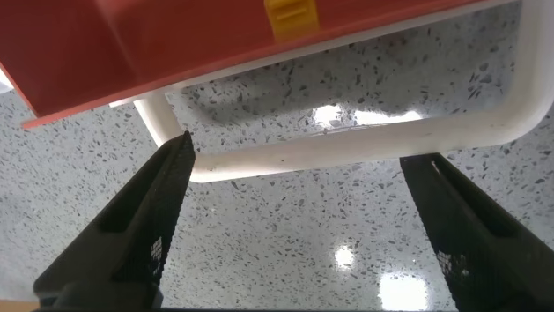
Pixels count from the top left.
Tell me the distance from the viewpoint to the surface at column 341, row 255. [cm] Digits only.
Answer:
20.3
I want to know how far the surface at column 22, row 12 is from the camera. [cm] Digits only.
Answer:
10.6
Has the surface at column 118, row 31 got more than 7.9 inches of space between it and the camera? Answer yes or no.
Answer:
no
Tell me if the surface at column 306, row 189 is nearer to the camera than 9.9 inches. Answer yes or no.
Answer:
yes
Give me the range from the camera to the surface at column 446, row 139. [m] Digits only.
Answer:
0.100
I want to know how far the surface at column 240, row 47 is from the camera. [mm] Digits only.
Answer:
135
